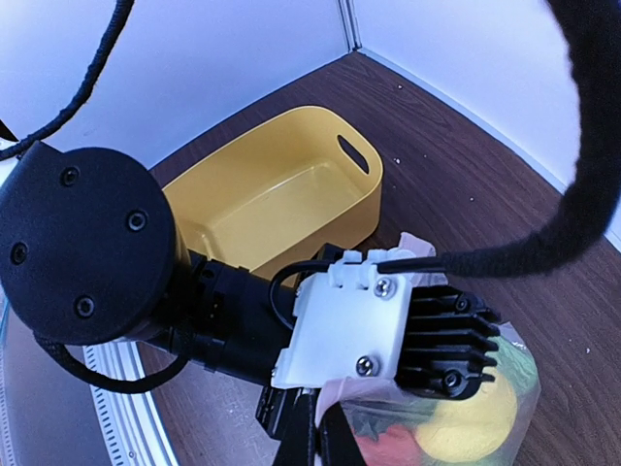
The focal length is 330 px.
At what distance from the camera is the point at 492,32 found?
0.406m

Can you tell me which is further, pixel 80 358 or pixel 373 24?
pixel 373 24

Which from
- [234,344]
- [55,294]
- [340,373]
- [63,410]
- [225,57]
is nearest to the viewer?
[55,294]

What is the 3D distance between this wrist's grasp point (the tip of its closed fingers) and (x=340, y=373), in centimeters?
1.6

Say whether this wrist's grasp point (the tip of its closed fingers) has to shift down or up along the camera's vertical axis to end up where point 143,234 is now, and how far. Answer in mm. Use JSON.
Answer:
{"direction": "up", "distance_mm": 54}

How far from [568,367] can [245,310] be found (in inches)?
16.12

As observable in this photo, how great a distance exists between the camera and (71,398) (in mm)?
424

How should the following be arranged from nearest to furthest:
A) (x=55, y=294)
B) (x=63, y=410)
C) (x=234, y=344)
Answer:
(x=55, y=294)
(x=234, y=344)
(x=63, y=410)

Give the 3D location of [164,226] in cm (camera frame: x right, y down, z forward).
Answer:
(-4.1, -0.1, 8.3)

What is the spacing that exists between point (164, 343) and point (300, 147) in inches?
17.06

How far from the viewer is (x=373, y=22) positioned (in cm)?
66.1

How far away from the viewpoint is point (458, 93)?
0.570 meters

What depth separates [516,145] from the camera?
19.47 inches

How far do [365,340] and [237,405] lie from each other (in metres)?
0.359

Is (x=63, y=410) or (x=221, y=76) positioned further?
(x=221, y=76)

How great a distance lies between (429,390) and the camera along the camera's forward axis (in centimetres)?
8.2

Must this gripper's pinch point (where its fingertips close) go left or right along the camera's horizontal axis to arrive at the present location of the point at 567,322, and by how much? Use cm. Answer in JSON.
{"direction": "right", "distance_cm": 33.0}

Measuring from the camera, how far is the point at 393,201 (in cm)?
49.0

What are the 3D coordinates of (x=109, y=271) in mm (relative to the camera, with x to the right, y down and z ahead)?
(-54, 11, 74)

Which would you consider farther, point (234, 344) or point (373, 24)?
point (373, 24)

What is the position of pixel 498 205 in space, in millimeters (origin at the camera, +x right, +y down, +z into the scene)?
(276, -39, 444)

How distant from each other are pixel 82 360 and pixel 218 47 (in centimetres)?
69.0

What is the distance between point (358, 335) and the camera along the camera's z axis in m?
0.107

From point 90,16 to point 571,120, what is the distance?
83.7 centimetres

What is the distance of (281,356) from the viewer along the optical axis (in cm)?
13.4

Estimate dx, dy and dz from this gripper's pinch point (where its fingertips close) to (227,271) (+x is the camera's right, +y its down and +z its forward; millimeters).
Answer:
(-44, -35, 62)

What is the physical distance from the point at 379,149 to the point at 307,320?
46.9 cm
